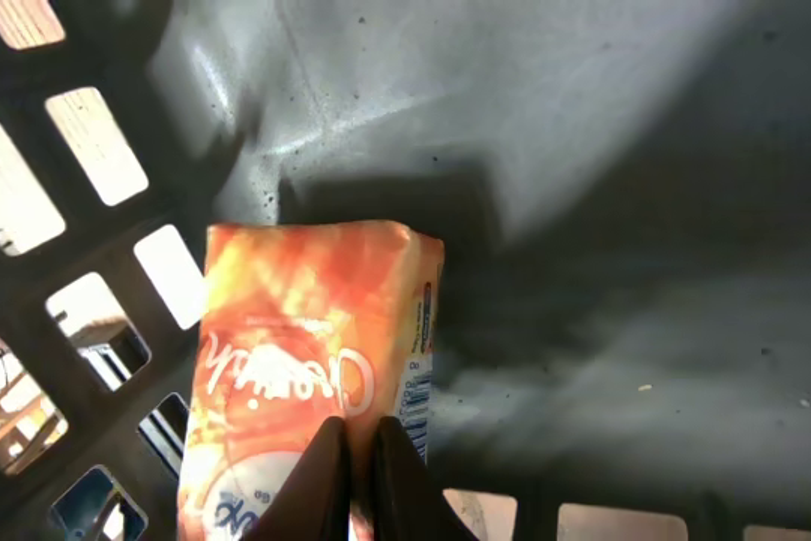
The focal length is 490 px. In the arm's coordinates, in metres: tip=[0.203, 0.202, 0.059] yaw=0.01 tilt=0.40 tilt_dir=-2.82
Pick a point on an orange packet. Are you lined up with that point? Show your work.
Orange packet: at (308, 346)
Spot straight below the gripper: (351, 443)
Gap right in the picture ≈ -0.011 m
Gap up in the picture ≈ 0.017 m
Picture right, in the arm's axes = (cos(yaw), sin(yaw)) = (cos(0.01), sin(0.01)) = (1.000, 0.010)
Picture up, in the arm's axes = (-sin(yaw), cos(yaw)) = (-0.010, 1.000)
Move = gap right × picture right + gap up × picture up = -0.011 × (1.000, 0.010) + 0.017 × (-0.010, 1.000) = (-0.011, 0.017) m
New position = tip + move = (0.203, 0.202) + (-0.011, 0.017) = (0.192, 0.219) m
Length of the move = √((-0.011)² + 0.017²) = 0.02025 m
Lined up (within 0.02 m)? 0.02025 ≥ 0.02, so no
